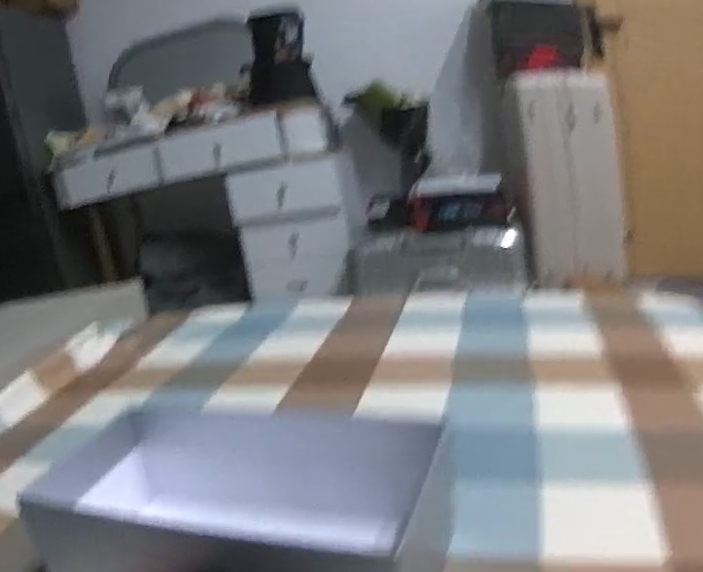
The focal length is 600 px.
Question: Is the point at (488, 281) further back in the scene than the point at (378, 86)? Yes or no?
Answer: No

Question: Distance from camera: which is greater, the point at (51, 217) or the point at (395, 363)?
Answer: The point at (51, 217)

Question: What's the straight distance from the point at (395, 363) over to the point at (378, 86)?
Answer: 1.52 meters

